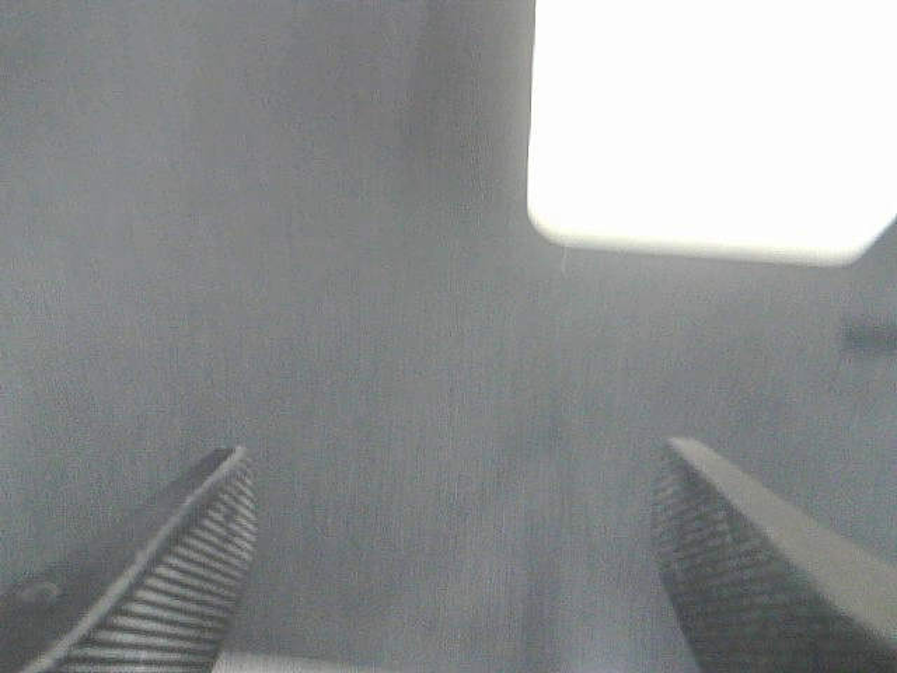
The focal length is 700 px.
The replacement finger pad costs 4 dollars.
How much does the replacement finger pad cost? The replacement finger pad costs 4 dollars.
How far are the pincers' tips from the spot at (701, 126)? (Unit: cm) 28.6 centimetres
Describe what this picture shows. Two ridged gripper fingers are open over a plain grey surface, with a bright white object with rounded corners at the upper right.
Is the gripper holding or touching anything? No, there is nothing between the gripper's fingers.
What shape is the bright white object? Rectangular with rounded corners
